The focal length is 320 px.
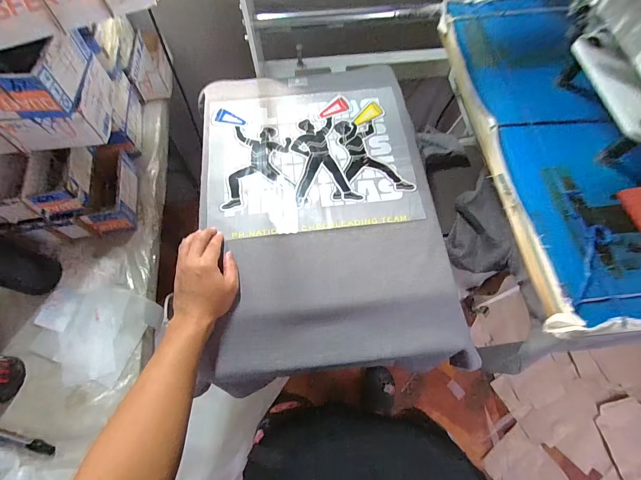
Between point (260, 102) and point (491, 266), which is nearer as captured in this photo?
point (491, 266)

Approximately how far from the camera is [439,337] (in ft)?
1.641

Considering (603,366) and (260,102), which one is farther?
(603,366)

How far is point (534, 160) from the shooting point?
0.464 meters

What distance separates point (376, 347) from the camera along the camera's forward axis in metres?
0.488

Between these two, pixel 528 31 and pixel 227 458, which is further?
pixel 227 458

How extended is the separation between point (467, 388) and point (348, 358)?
107.0cm

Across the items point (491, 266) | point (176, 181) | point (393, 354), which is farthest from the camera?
point (176, 181)

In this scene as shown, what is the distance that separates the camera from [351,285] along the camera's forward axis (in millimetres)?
513

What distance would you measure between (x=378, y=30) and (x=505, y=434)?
148.4cm

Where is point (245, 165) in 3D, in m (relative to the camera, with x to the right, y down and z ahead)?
(-0.143, -0.142, 0.613)

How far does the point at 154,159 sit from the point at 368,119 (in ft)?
1.739

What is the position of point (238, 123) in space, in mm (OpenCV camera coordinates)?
(-167, -238, 657)

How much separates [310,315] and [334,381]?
0.870m

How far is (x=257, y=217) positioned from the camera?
56.6cm

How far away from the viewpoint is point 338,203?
1.902 ft

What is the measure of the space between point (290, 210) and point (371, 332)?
246 mm

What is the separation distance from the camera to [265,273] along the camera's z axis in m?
0.513

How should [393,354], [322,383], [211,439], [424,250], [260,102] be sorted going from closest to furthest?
[393,354] < [424,250] < [260,102] < [211,439] < [322,383]

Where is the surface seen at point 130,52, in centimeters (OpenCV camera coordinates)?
(-48.8, -48.2, 82.8)

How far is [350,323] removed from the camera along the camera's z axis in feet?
1.640

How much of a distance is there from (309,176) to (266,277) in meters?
0.209

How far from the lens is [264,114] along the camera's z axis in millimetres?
668
